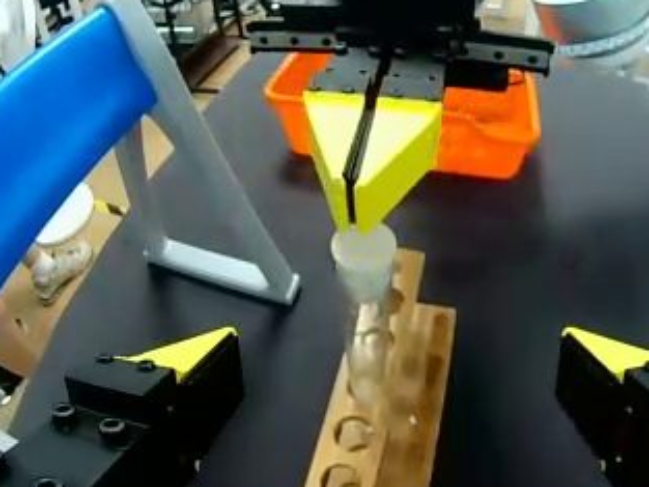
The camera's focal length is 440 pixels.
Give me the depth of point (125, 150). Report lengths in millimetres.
Roughly 311mm.
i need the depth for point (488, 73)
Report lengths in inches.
Around 6.9in.
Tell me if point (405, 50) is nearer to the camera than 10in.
yep
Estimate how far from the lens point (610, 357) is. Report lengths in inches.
3.0in from the camera.
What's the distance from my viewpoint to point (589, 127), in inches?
19.6in, roughly.
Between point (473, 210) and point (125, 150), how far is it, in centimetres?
Best guess: 33.3cm.
